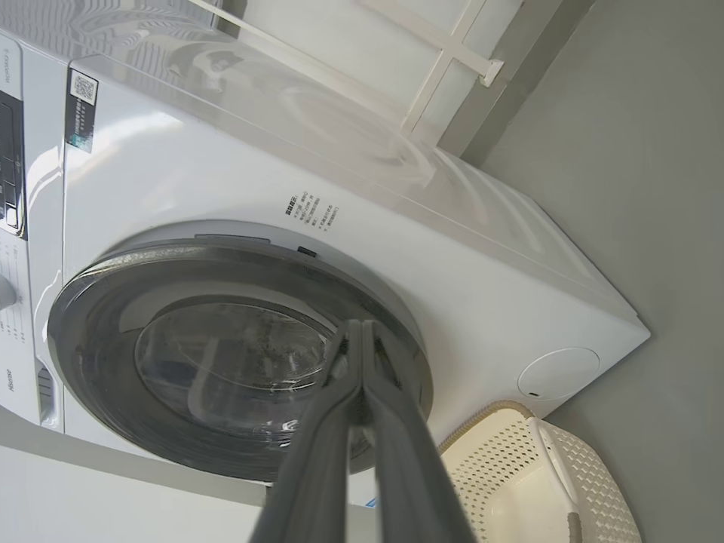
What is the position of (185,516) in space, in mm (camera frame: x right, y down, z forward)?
(-717, 1000, 1435)

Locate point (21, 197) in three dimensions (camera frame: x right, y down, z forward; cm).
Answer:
(-33.9, -7.4, 34.2)

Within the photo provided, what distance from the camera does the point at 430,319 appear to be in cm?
42.9

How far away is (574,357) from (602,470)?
0.426ft

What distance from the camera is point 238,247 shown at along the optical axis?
1.083 feet

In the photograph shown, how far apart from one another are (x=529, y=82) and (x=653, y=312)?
28.63 inches

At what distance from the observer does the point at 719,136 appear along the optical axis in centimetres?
47.4

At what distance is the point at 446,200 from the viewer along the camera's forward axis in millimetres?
449

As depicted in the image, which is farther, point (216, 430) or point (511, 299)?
point (216, 430)

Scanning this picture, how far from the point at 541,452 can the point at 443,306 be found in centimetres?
18.9

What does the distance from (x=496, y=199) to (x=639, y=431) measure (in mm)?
354

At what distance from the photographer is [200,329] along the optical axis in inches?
18.20

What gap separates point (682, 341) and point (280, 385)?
20.77 inches

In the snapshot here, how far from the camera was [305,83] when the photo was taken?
1.858 ft

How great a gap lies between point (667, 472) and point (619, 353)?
0.14m

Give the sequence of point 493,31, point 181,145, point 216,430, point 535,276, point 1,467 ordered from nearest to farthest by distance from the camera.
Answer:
point 181,145
point 535,276
point 216,430
point 493,31
point 1,467

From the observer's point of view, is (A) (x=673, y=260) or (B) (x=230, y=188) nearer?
(B) (x=230, y=188)

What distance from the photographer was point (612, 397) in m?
0.49

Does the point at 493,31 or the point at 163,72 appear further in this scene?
the point at 493,31

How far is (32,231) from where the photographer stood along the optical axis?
1.190 feet

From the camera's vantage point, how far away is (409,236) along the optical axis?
1.203 ft

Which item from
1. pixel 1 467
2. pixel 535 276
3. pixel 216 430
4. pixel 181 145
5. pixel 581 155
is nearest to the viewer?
pixel 181 145

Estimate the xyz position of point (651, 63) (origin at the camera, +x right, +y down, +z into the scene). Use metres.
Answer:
(0.504, -0.361, 0.625)
